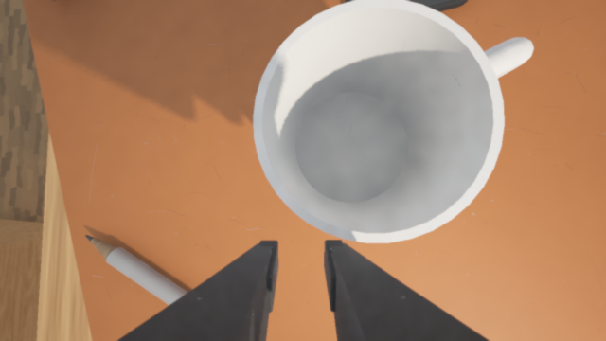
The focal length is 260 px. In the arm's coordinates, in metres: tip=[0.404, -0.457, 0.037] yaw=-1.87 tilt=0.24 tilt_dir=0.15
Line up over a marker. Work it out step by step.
Marker: pixel (138, 271)
Where the gripper would land: (312, 220)
Offset right in the picture ~ -0.115 m
Offset up in the picture ~ -0.033 m
Picture right, in the arm's axes = (cos(yaw), sin(yaw)) = (cos(-1.87), sin(-1.87)) = (-0.295, -0.956)
Picture up, in the arm's axes = (-sin(yaw), cos(yaw)) = (0.956, -0.295)
Move = offset right * picture right + offset up * picture up = -0.115 * (-0.295, -0.956) + (-0.033) * (0.956, -0.295) = (0.002, 0.120) m
Goal = tip + move = (0.404, -0.457) + (0.002, 0.120) = (0.406, -0.337) m
Length of the move = sqrt(0.002**2 + 0.120**2) = 0.120 m
Lined up before the move (within 0.02 m)? 0.120 >= 0.02, so no
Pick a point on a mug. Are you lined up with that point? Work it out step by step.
Mug: pixel (382, 118)
Where the gripper would land: (312, 220)
Offset right in the picture ~ 0.045 m
Offset up in the picture ~ 0.066 m
Picture right, in the arm's axes = (cos(yaw), sin(yaw)) = (cos(-1.87), sin(-1.87)) = (-0.295, -0.956)
Picture up, in the arm's axes = (-sin(yaw), cos(yaw)) = (0.956, -0.295)
Move = offset right * picture right + offset up * picture up = 0.045 * (-0.295, -0.956) + 0.066 * (0.956, -0.295) = (0.050, -0.062) m
Goal = tip + move = (0.404, -0.457) + (0.050, -0.062) = (0.454, -0.519) m
Length of the move = sqrt(0.050**2 + (-0.062)**2) = 0.080 m
Lined up (within 0.02 m)? 0.080 >= 0.02, so no
